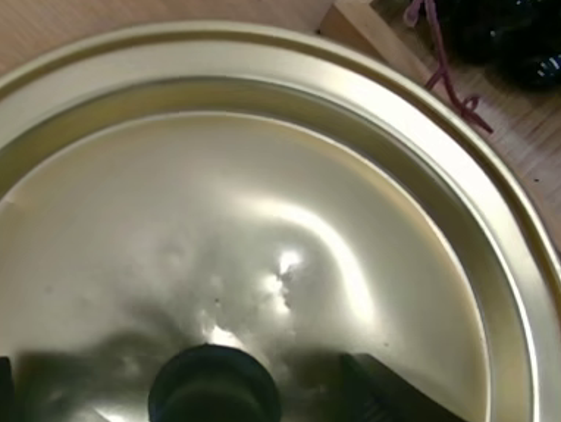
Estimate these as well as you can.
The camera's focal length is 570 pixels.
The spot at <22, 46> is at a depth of 19.0 centimeters.
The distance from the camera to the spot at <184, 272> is 12.4 centimeters.
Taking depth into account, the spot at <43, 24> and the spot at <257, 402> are 15.1 centimeters apart.
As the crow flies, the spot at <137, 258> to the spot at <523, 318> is 8.9 centimeters.
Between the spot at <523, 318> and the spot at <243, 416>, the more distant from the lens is the spot at <523, 318>.
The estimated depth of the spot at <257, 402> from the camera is 10.8 centimeters.
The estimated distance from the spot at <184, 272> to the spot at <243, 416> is 3.8 centimeters.
